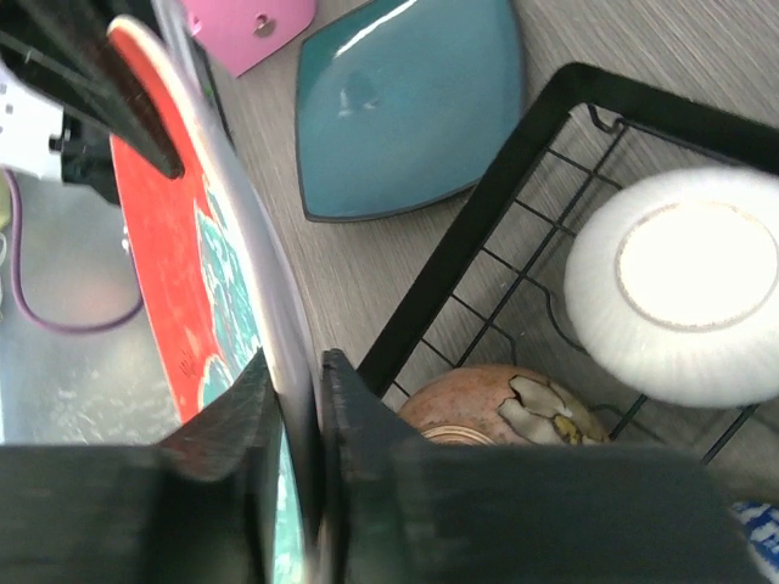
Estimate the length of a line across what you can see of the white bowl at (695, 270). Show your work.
Real size ≈ 10.6 cm
Edge pixels: (695, 169), (695, 405)
Apparent size = 405 - 169 = 236 px
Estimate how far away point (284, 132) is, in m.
0.485
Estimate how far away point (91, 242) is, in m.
0.638
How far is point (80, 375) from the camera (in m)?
0.607
